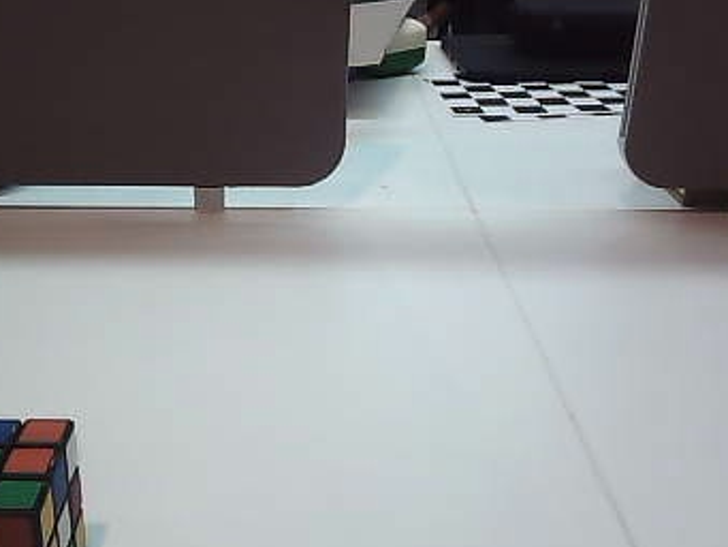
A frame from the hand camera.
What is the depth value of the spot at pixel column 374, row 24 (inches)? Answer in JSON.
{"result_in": 47.6}
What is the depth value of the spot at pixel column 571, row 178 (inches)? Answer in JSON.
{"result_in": 32.8}
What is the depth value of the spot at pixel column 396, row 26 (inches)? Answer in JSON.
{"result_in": 47.6}
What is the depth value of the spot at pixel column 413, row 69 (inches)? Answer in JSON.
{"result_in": 48.9}
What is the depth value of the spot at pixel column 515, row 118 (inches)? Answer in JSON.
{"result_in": 40.4}
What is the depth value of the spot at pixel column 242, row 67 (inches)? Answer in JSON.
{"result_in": 26.7}
